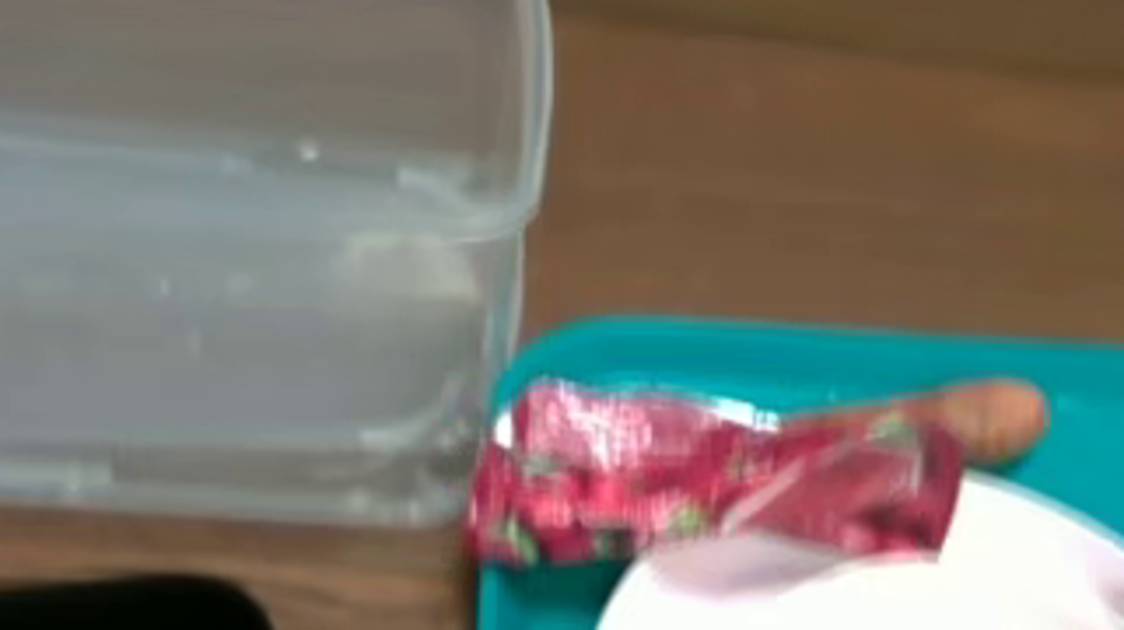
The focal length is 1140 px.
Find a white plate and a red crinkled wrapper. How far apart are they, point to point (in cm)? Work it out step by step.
White plate: pixel (684, 607), depth ≈ 30.3 cm
Red crinkled wrapper: pixel (632, 470), depth ≈ 30.5 cm
Offset across the image ≈ 3.9 cm
Depth offset = 30.5 − 30.3 = 0.2 cm
Total distance = √(offset across the image² + depth offset²) = √(3.9² + 0.2²) = 3.9 cm
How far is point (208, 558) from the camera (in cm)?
31.0
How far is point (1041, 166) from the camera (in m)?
0.551
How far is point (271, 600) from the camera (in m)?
0.303
